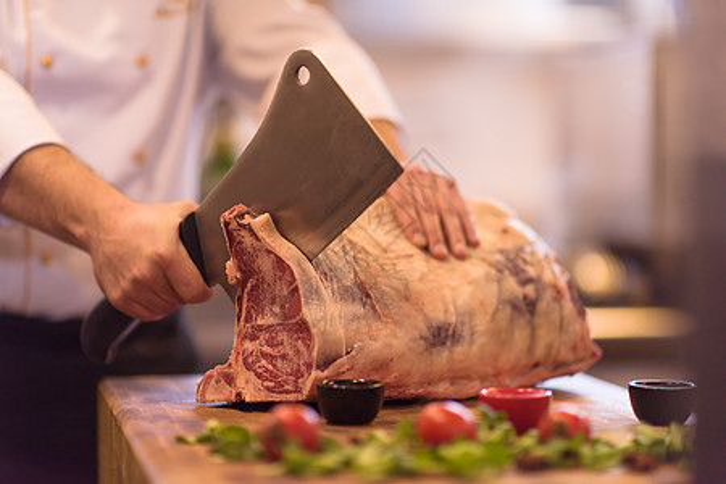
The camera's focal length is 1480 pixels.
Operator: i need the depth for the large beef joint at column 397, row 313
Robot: 155 cm
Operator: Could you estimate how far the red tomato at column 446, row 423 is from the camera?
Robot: 120 cm
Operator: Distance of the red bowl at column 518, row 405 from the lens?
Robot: 134 cm
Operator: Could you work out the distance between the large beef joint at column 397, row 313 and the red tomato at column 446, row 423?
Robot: 35 cm
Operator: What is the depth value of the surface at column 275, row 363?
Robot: 150 cm
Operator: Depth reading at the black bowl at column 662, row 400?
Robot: 141 cm
